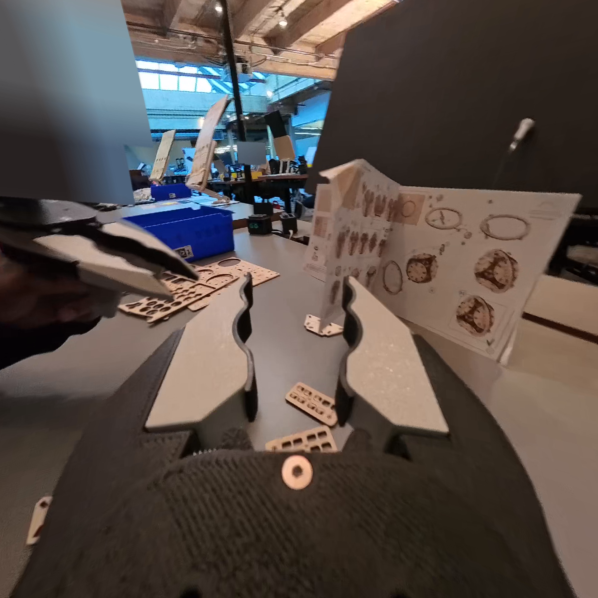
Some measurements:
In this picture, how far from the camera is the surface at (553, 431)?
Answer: From the lens, the surface at (553, 431) is about 197 millimeters away.
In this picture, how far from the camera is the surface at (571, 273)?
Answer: From the lens, the surface at (571, 273) is about 1775 millimeters away.
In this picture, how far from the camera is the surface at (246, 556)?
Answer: From the lens, the surface at (246, 556) is about 40 millimeters away.
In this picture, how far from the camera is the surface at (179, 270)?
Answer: From the lens, the surface at (179, 270) is about 225 millimeters away.
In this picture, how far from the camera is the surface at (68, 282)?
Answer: From the lens, the surface at (68, 282) is about 205 millimeters away.
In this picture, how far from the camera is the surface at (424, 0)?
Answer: From the lens, the surface at (424, 0) is about 347 millimeters away.
